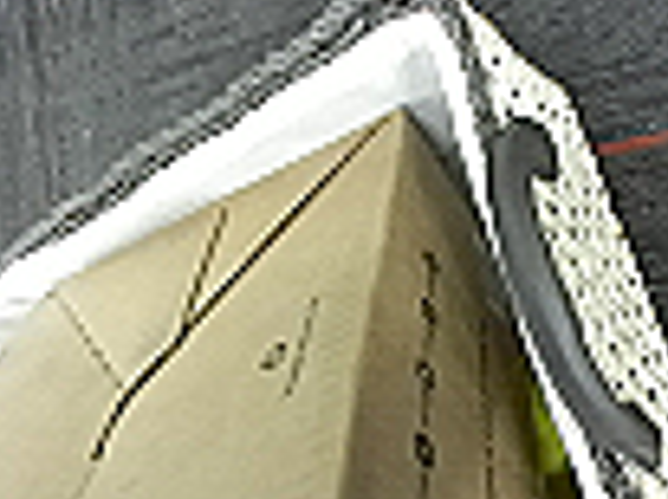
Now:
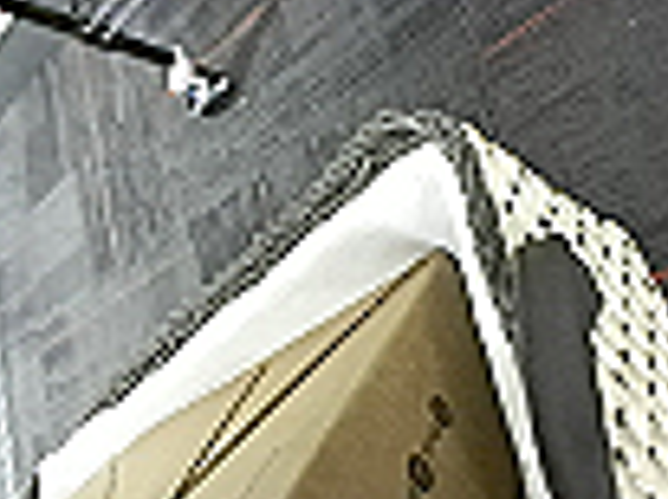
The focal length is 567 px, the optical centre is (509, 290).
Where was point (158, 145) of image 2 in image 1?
out of view
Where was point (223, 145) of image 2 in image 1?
out of view
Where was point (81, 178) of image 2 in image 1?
out of view
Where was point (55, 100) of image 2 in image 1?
out of view
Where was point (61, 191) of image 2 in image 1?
out of view
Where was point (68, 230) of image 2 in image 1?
out of view
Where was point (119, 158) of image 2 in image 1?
out of view
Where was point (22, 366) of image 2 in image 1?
out of view
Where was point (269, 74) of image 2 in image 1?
out of view
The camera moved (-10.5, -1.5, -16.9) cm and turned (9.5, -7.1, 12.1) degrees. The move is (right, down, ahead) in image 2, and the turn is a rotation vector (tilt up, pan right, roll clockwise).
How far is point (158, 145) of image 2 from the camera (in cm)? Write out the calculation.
Same point in image 1: out of view, so can't triangulate
Depth ≈ 104.2 cm
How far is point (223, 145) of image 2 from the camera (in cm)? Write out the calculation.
Same point in image 1: out of view, so can't triangulate
Depth ≈ 93.9 cm
